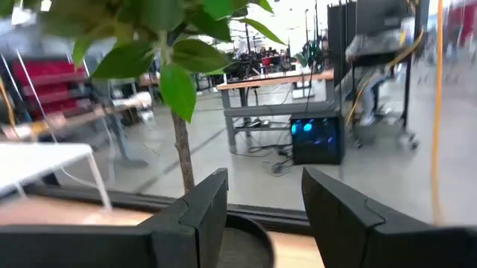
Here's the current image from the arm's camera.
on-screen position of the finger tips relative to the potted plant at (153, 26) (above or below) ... below
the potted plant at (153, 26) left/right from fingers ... left by 5.8 centimeters
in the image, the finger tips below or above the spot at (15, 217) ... above
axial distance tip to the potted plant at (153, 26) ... 4.6 centimeters
